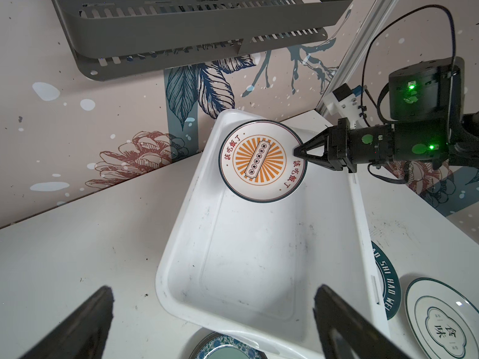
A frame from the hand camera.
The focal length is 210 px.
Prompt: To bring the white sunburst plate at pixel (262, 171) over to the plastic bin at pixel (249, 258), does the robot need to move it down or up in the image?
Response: down

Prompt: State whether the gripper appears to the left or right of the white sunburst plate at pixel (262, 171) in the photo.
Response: left

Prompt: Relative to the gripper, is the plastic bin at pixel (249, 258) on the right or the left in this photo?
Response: right

